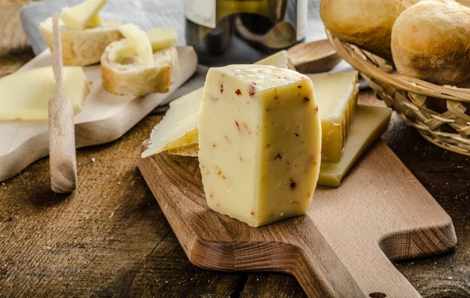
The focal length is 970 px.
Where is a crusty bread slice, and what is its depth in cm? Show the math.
Position in the image: (82, 41)
Edge pixels: (45, 41), (121, 38)
Apparent span = sqrt((121 - 45)**2 + (41 - 38)**2) = 76 px
Physical span ~ 5.3 cm
Distance from the camera = focal length * physical span / apparent span = 970 * 5.3 / 76 = 67.6 cm
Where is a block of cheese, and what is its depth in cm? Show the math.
Position in the image: (258, 142)
Edge pixels: (254, 65), (263, 223)
Apparent span = sqrt((263 - 254)**2 + (223 - 65)**2) = 158 px
Physical span ~ 7.6 cm
Distance from the camera = focal length * physical span / apparent span = 970 * 7.6 / 158 = 46.7 cm
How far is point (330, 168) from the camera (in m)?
0.523
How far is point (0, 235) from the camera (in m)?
0.495
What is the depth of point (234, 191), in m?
0.477
